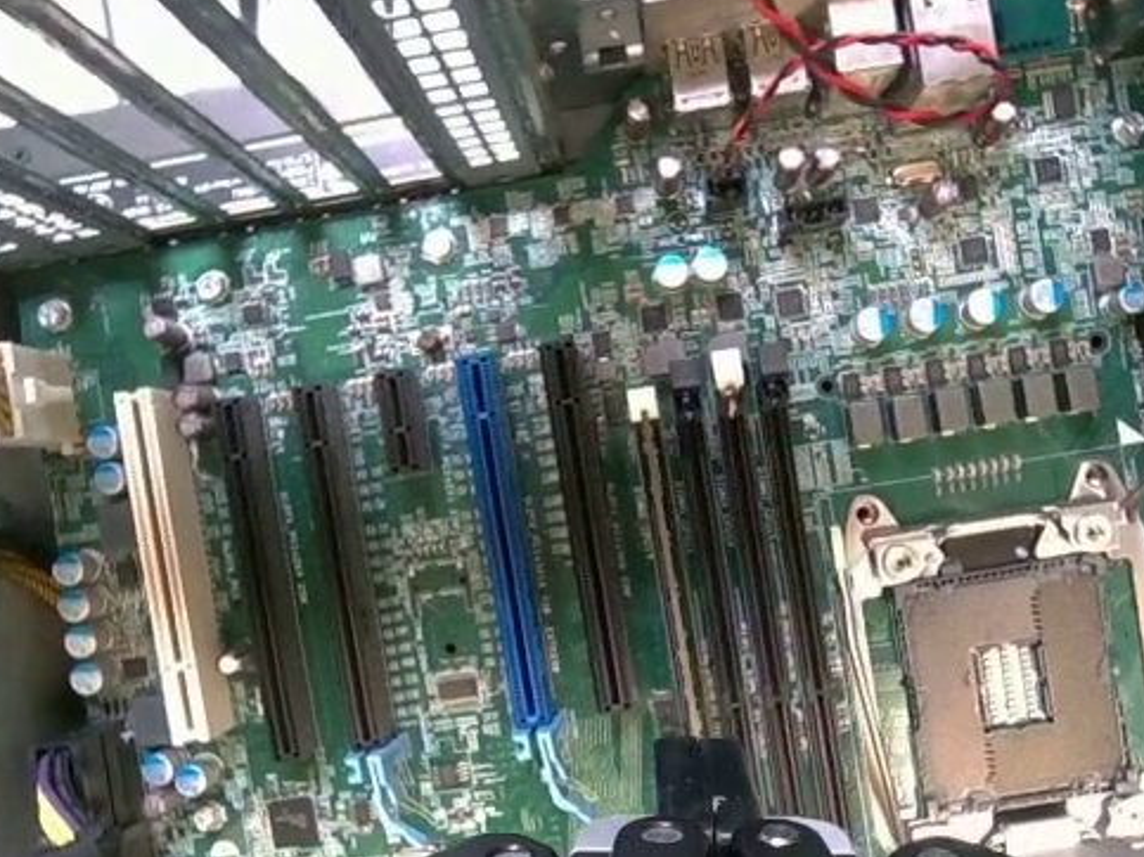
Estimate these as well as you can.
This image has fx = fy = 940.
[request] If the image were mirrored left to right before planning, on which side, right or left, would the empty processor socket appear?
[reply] Left
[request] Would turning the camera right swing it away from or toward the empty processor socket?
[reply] Toward
